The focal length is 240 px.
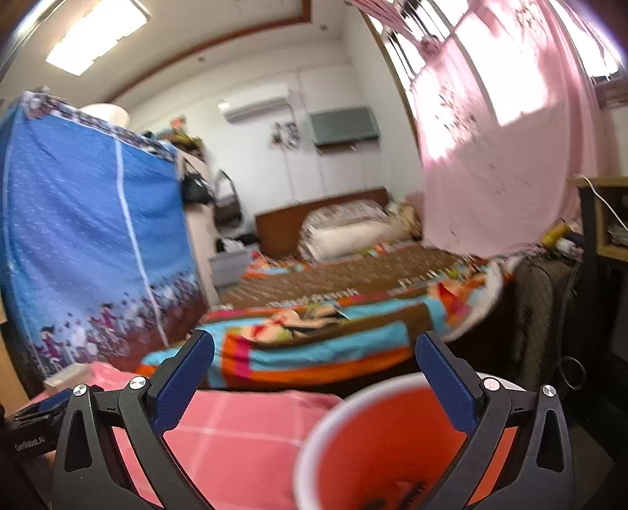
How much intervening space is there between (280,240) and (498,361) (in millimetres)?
2152

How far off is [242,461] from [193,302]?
64.56 inches

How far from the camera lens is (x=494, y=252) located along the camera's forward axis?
916 millimetres

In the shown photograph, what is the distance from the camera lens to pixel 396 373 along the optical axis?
0.505 m

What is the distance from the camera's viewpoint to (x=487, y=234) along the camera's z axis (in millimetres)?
975

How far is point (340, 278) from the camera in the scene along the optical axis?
50.18 inches

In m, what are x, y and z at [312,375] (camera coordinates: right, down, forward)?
(0.003, 0.268, 0.527)

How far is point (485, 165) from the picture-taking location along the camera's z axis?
0.888 meters

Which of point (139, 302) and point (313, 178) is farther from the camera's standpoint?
point (313, 178)

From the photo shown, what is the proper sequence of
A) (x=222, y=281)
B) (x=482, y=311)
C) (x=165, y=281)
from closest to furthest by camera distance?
(x=482, y=311), (x=165, y=281), (x=222, y=281)

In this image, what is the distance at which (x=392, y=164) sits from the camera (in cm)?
218.3

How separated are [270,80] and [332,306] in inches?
110.08

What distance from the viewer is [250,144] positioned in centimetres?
241.5

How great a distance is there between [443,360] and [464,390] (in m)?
0.020

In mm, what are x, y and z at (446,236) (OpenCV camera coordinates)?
(849, -159, 1349)

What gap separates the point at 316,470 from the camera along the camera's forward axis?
0.175 meters

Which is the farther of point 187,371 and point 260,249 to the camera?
point 260,249
